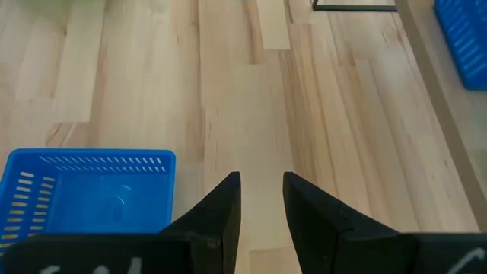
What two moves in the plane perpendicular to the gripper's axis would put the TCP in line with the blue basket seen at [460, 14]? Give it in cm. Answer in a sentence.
To line the gripper up with the blue basket seen at [460, 14] in its own frame, it should move 15.2 centimeters to the right and 7.8 centimeters up.

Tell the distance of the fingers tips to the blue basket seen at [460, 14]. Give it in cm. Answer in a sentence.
Right now, the blue basket seen at [460, 14] is 20.3 centimeters from the gripper tips.

